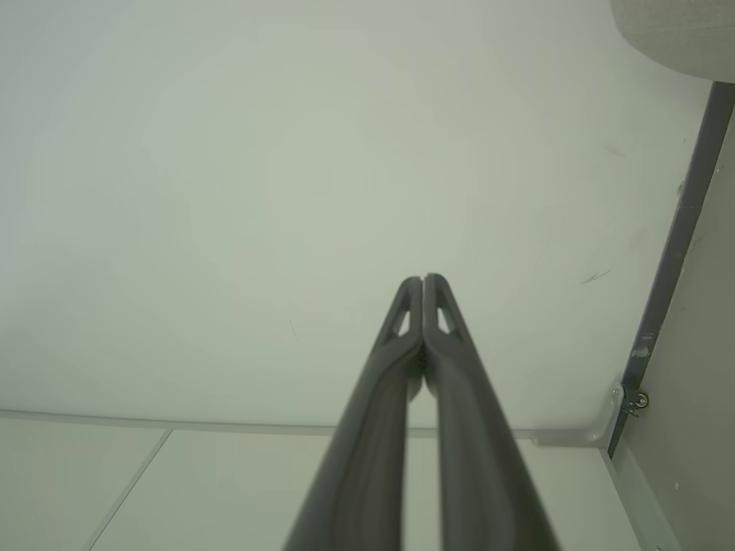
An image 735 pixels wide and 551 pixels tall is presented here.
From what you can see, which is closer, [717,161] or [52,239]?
[717,161]

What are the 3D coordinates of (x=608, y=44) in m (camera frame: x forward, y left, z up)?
(0.628, -0.408, 0.395)

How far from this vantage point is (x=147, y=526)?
2.901 ft

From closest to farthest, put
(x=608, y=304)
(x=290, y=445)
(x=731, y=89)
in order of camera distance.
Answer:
1. (x=731, y=89)
2. (x=608, y=304)
3. (x=290, y=445)

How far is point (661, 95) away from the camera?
0.650 meters

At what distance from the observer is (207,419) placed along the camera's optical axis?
1179mm

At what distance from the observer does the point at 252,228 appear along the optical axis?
86.1 centimetres

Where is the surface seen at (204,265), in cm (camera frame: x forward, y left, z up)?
(91.7, 37.5, 2.2)

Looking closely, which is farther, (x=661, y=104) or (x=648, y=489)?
(x=648, y=489)

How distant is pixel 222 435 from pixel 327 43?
1.042 metres

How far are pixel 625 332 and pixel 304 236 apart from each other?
817 millimetres

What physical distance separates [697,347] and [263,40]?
103.4 cm

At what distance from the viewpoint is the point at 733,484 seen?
60.8cm

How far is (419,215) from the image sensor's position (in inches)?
31.83

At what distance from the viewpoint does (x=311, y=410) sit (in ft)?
3.665

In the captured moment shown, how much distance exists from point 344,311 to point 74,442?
89.4 centimetres

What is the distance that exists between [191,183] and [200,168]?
0.131ft

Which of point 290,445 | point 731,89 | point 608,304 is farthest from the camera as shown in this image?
point 290,445

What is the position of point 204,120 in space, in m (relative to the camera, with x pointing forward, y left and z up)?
(0.760, 0.305, 0.290)

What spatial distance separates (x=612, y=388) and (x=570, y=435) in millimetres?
199

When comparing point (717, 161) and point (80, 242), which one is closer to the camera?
point (717, 161)

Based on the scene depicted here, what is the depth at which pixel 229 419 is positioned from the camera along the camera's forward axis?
1167 mm

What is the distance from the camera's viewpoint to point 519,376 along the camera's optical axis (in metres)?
0.992
